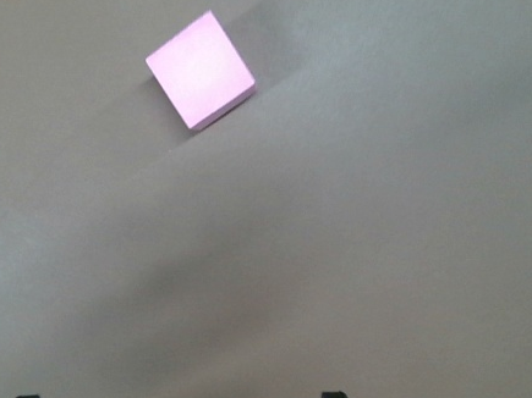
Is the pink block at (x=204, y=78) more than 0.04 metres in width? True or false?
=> True.
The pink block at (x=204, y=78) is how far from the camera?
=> 34.4 centimetres.
